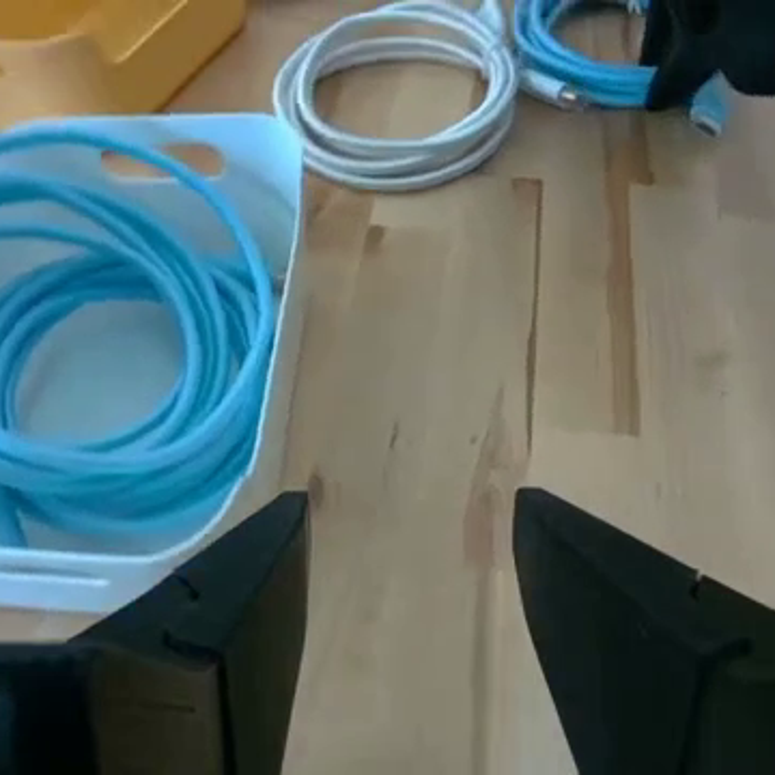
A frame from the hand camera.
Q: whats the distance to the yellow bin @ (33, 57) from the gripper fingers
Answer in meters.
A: The fingertips are 0.357 m from the yellow bin @ (33, 57).
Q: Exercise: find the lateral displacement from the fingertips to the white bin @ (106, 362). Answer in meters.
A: Probably 0.125 m to the left.
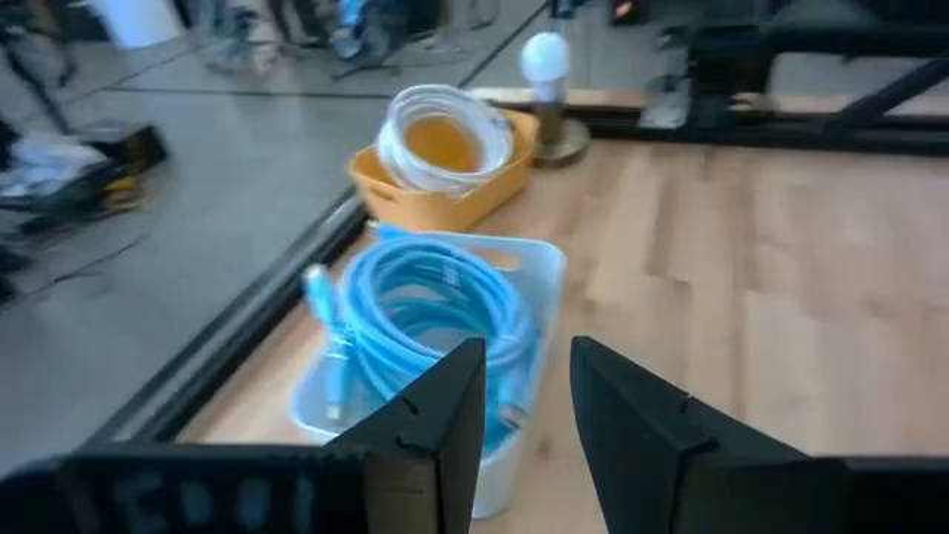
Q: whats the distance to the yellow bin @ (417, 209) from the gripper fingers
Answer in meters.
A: The fingertips are 0.404 m from the yellow bin.
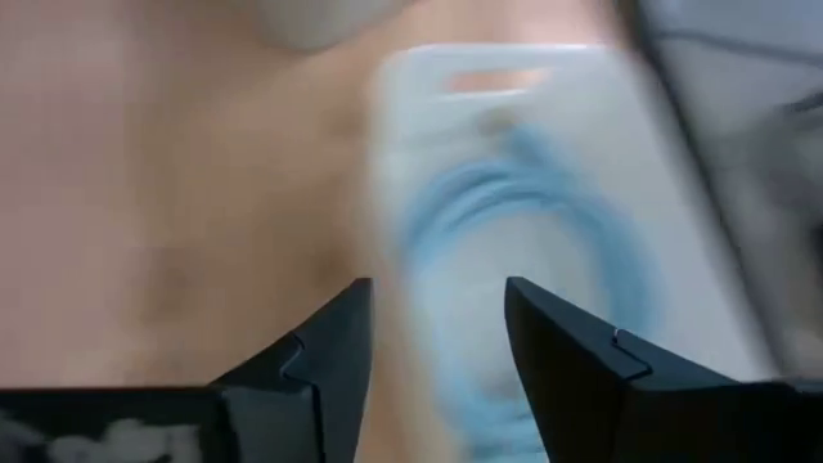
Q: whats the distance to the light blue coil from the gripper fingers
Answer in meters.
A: The fingertips are 0.163 m from the light blue coil.
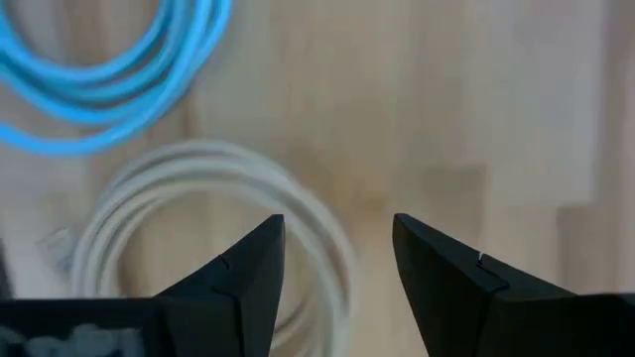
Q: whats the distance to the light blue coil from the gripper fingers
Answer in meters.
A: The fingertips are 0.154 m from the light blue coil.
